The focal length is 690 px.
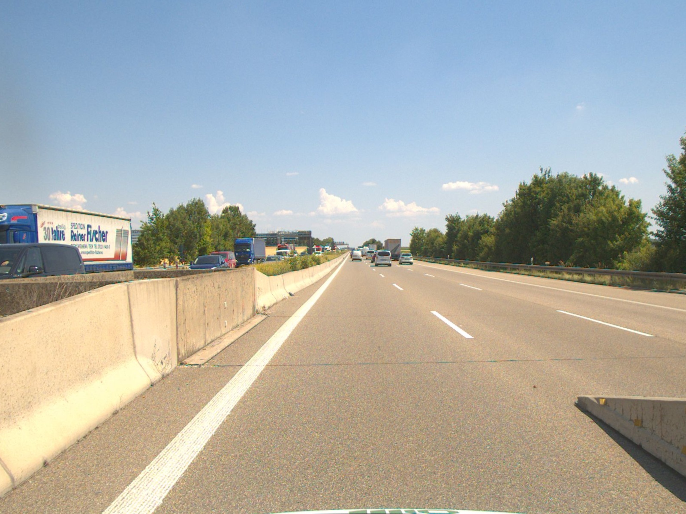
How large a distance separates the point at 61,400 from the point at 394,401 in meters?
3.27

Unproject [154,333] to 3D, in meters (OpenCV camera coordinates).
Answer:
(-2.28, 0.88, 8.50)

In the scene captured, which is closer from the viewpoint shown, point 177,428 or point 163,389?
point 177,428

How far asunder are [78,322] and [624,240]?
43954mm

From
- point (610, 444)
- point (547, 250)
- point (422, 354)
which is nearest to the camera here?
point (610, 444)

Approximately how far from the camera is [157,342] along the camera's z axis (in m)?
8.57

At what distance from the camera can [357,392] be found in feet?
26.0

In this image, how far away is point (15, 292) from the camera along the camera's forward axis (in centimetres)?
909

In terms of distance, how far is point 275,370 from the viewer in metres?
9.30

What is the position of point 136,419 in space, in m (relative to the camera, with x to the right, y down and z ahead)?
(-1.91, 1.44, 6.50)

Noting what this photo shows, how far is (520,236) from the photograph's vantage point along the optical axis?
222 ft

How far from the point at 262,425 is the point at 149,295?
9.17 feet

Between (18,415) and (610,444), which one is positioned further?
(610,444)

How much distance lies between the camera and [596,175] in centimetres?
5416

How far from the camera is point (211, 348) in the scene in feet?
36.8

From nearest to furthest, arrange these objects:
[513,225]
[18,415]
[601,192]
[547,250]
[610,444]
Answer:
1. [18,415]
2. [610,444]
3. [601,192]
4. [547,250]
5. [513,225]

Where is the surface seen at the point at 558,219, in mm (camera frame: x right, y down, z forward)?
(17514, -2932, 55804)

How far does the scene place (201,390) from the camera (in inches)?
311

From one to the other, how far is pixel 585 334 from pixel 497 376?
5.52 meters

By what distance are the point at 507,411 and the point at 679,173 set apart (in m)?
34.9

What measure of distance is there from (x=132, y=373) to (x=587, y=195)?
51413 mm

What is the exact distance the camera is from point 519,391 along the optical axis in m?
7.90

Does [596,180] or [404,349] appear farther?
[596,180]
